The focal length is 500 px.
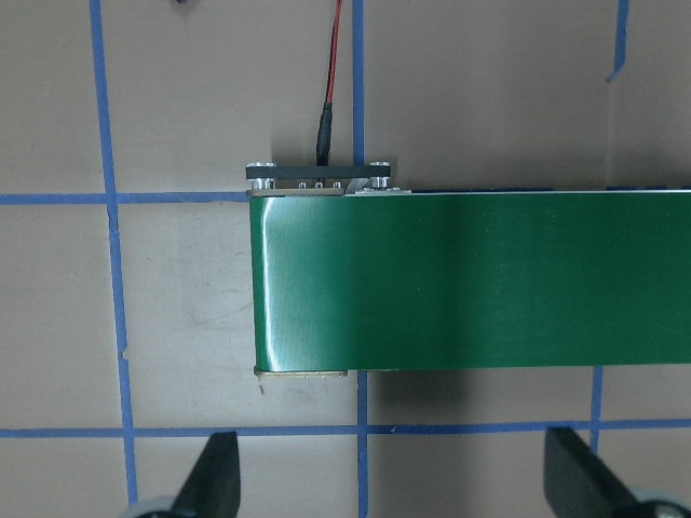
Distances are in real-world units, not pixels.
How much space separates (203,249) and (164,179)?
0.249ft

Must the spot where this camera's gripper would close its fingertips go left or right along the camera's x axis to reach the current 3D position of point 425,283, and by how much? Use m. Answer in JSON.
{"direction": "right", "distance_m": 0.052}

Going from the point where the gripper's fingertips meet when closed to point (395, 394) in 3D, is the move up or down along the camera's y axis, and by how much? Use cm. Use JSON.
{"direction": "down", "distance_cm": 7.9}

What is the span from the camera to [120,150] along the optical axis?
0.476m

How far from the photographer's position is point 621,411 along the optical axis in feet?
1.695

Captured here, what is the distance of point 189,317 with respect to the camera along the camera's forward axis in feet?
1.639

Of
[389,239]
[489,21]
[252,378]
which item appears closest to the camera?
[389,239]

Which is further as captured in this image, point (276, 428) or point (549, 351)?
point (276, 428)

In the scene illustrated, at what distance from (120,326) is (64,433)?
0.131 metres

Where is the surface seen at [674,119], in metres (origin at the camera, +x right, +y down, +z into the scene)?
(0.311, -0.136, 0.477)

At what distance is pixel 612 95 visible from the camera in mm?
473

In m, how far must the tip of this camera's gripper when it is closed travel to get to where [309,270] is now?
0.265

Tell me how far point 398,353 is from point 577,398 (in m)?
0.220

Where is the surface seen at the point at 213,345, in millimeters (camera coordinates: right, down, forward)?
(-136, 85, 504)

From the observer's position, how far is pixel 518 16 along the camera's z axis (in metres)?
0.462

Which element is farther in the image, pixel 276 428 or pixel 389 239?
pixel 276 428

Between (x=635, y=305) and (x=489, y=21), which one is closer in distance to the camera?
(x=635, y=305)

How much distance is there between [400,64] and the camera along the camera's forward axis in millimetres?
467

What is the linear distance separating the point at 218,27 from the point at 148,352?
1.053ft

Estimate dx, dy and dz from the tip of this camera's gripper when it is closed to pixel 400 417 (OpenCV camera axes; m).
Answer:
(0.041, 0.104, 0.356)

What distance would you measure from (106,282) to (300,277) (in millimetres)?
213

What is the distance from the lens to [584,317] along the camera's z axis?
423 mm

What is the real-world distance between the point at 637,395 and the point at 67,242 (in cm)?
59.3

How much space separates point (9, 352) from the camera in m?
0.503

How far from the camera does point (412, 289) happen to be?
16.52 inches

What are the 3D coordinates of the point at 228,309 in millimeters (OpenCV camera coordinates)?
(-120, 48, 499)

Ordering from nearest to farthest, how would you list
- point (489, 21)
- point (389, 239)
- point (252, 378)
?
point (389, 239) < point (489, 21) < point (252, 378)
